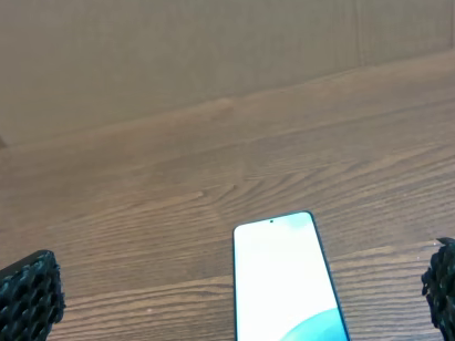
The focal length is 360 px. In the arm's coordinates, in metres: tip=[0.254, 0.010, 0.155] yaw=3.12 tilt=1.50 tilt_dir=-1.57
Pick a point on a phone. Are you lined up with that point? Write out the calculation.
Phone: at (289, 309)
Going straight down, the gripper lands: below the picture
Gap right in the picture: about 0.005 m
Gap up in the picture: about 0.093 m
Picture right, in the arm's axes = (cos(yaw), sin(yaw)) = (cos(3.12), sin(3.12)) = (-1.000, 0.022)
Picture up, in the arm's axes = (-sin(yaw), cos(yaw)) = (-0.022, -1.000)
Move = gap right * picture right + gap up * picture up = 0.005 * (-1.000, 0.022) + 0.093 * (-0.022, -1.000) = (-0.007, -0.093) m
Target = tip + move = (0.254, 0.010) + (-0.007, -0.093) = (0.247, -0.083) m
Distance to move = sqrt((-0.007)^2 + (-0.093)^2) = 0.093 m
Lined up (within 0.02 m)? 0.093 >= 0.02, so no
